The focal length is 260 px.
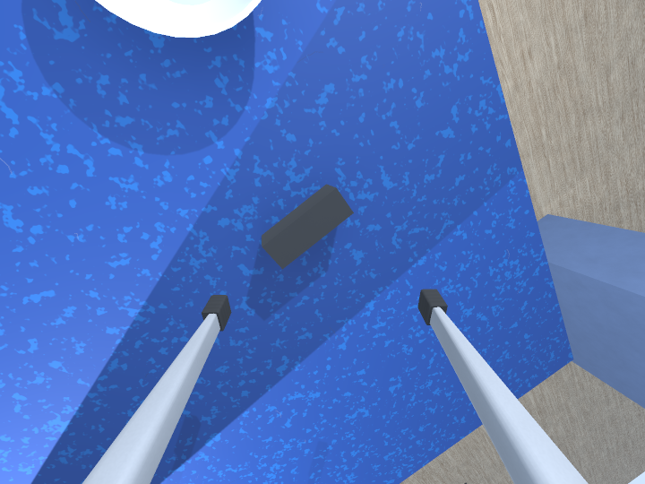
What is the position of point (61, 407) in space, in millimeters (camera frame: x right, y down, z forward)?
(-213, 135, 214)

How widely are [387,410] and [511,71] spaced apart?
1.354 m

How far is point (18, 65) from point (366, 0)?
21.4 centimetres

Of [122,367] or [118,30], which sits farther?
[122,367]

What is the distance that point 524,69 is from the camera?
3.520 feet

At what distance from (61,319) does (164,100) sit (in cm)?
17.5

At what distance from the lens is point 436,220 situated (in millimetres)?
242

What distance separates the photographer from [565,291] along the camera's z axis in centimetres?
112.5

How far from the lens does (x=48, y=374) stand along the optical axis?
20.3 centimetres

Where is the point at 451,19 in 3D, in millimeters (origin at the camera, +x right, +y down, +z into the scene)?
(95, -164, 193)

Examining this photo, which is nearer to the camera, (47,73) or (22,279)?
(47,73)

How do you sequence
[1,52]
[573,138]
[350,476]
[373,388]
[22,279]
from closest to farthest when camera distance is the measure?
[1,52], [22,279], [373,388], [350,476], [573,138]

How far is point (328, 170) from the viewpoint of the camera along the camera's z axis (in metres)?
0.206

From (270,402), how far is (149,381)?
0.111 metres

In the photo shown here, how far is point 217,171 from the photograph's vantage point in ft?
0.617

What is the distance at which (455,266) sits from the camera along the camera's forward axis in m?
0.263

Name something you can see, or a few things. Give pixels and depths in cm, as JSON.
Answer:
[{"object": "block", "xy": [305, 225], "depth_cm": 18.5}]

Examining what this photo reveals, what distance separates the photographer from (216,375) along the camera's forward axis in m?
0.238
